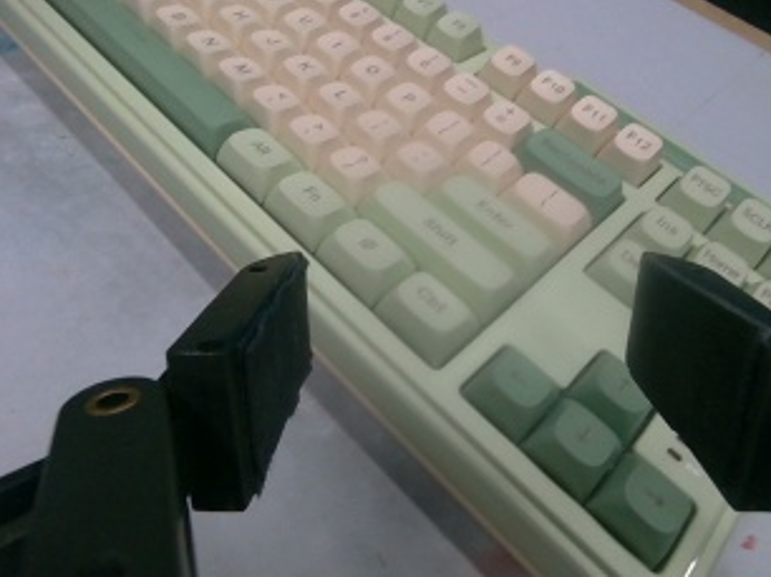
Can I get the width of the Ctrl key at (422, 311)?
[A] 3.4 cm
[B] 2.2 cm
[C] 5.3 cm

[B] 2.2 cm

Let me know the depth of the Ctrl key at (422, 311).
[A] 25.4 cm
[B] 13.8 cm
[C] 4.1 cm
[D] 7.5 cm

[B] 13.8 cm

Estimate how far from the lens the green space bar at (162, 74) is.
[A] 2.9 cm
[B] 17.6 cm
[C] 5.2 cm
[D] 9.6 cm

[B] 17.6 cm

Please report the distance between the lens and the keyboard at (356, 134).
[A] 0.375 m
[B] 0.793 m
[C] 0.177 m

[C] 0.177 m

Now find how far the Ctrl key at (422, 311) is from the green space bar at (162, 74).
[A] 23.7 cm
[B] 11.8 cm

[B] 11.8 cm

